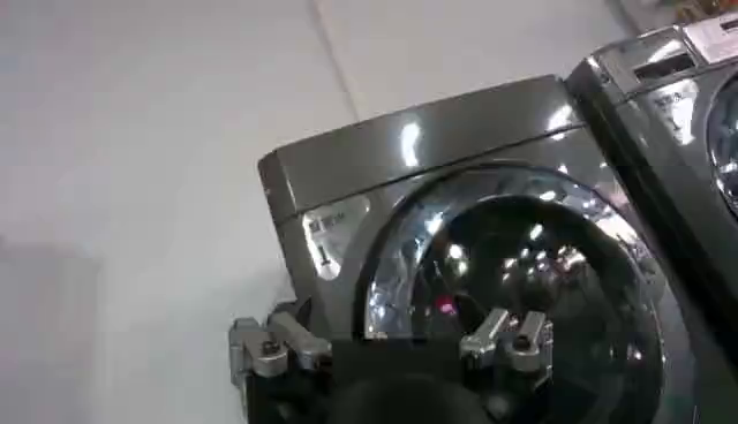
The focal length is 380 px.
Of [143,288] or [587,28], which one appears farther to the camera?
[587,28]

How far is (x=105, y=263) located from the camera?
4.542 ft

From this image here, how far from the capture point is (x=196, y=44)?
5.675 feet

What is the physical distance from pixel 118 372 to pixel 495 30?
7.385 feet

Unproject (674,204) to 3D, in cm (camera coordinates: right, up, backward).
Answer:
(62.4, 2.5, -77.4)

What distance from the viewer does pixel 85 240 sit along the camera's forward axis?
4.603 ft

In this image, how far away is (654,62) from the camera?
2.740 ft

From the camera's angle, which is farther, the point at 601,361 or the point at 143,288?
the point at 143,288

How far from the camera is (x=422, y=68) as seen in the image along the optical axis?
1850 millimetres

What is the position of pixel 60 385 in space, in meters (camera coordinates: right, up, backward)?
(-1.025, -0.558, -1.252)

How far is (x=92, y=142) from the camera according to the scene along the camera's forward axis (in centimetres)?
152.3

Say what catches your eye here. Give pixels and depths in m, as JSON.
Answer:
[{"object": "dryer door", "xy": [519, 277], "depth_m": 0.691}]

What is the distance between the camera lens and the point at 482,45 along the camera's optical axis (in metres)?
1.946

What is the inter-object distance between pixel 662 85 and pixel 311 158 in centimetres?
77.3

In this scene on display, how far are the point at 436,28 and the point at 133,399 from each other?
205.4 centimetres

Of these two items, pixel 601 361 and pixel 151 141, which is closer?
pixel 601 361

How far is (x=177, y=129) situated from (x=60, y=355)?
921 millimetres

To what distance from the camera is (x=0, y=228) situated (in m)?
1.385
